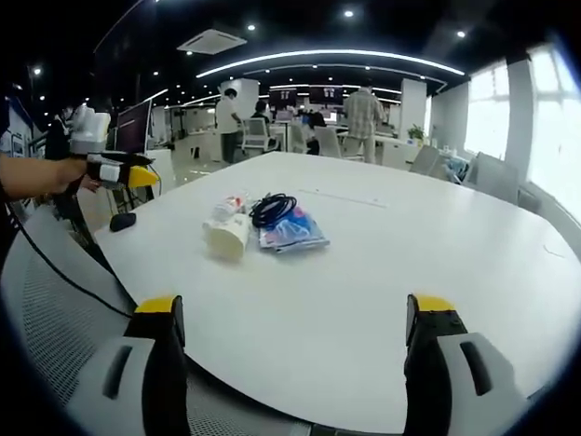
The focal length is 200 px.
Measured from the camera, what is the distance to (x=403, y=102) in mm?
4124

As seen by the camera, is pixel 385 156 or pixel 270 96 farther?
pixel 270 96

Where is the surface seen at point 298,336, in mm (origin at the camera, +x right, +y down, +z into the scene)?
(9, 152, 218)

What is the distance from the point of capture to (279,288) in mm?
293

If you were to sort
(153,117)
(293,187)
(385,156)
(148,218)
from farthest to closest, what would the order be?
(153,117) > (385,156) > (293,187) > (148,218)

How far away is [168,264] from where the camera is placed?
323 millimetres

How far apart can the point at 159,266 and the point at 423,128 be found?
6136 millimetres

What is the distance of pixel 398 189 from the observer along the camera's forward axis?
0.696 meters

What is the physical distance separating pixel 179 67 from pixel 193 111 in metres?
1.604

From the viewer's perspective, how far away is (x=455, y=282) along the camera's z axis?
265 millimetres

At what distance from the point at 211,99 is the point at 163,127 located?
177.7cm

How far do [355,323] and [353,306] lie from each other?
0.030 meters

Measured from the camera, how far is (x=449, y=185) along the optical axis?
80.8 cm

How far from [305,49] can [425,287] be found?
472.3 centimetres

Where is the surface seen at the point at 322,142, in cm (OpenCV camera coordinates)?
(38.9, -92.2, 224.9)

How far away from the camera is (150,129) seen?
4.484 meters

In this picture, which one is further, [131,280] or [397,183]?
[397,183]

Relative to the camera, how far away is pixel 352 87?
15.636 ft

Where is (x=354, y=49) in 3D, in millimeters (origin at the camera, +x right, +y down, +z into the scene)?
(1311, -3482, 2802)

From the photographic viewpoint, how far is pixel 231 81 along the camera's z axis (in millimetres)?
4790

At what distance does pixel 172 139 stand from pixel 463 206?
659.4 centimetres

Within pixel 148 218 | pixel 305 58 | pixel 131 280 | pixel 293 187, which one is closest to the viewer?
pixel 131 280

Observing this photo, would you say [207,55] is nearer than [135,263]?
No
